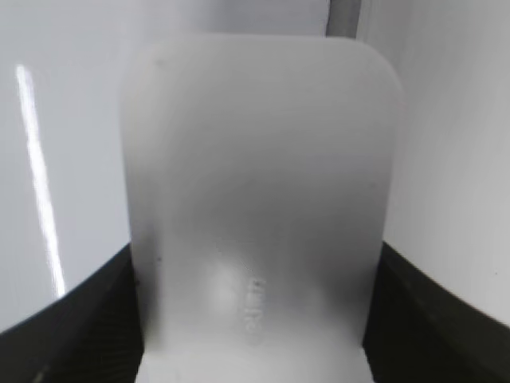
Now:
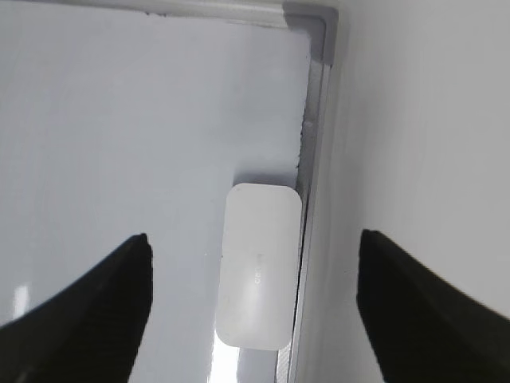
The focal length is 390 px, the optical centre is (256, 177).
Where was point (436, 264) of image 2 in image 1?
out of view
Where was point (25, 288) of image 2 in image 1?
out of view
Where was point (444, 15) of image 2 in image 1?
out of view
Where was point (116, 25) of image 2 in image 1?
out of view
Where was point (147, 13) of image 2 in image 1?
out of view
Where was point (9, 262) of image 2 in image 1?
out of view
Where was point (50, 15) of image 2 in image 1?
out of view
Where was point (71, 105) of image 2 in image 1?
out of view
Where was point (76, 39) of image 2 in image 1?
out of view
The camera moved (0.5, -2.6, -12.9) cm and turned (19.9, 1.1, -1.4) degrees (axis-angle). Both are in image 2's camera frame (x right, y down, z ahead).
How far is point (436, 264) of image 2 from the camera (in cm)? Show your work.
In image 1: out of view, so can't triangulate
Depth ~ 34.3 cm
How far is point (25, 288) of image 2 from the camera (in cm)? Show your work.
In image 1: out of view, so can't triangulate
Depth ~ 35.8 cm
